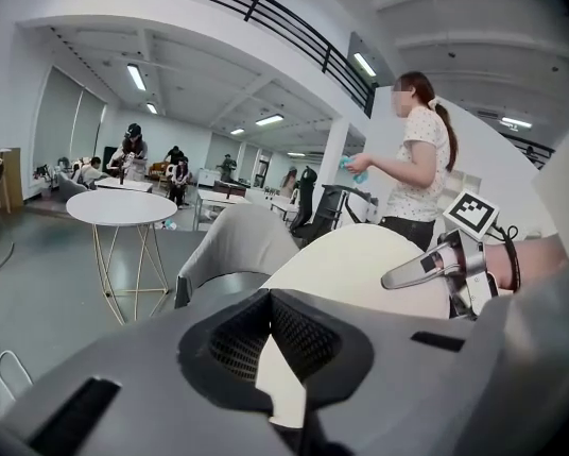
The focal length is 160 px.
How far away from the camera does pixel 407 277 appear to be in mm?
183

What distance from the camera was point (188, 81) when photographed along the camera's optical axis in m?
2.218

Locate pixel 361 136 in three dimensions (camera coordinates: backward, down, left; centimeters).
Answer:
(-305.5, -195.9, -173.4)

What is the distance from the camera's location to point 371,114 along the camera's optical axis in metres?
2.963

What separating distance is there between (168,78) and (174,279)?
4043 millimetres

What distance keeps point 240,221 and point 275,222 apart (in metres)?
0.140

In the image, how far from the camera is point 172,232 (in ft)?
5.436

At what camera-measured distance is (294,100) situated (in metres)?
2.643

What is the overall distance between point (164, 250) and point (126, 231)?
1.912 ft

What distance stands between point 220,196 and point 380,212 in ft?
9.142

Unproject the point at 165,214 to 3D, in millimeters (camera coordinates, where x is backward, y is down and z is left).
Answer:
(-546, -48, 482)

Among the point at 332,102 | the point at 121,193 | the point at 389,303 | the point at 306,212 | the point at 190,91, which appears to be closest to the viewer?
the point at 389,303

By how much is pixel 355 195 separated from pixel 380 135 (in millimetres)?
1910

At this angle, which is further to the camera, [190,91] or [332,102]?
[190,91]

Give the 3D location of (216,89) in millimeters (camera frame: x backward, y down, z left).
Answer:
(-2585, -3031, 1457)

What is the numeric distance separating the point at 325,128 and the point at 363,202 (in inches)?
93.16

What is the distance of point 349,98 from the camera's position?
2.315 m

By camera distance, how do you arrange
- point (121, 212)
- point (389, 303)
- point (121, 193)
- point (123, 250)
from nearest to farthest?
point (389, 303), point (121, 212), point (121, 193), point (123, 250)

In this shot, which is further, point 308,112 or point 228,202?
point 308,112

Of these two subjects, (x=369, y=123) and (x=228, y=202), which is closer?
(x=228, y=202)

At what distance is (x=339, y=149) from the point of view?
2651 mm

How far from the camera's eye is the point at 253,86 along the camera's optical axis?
2207 millimetres

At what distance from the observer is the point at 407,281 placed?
7.17 inches
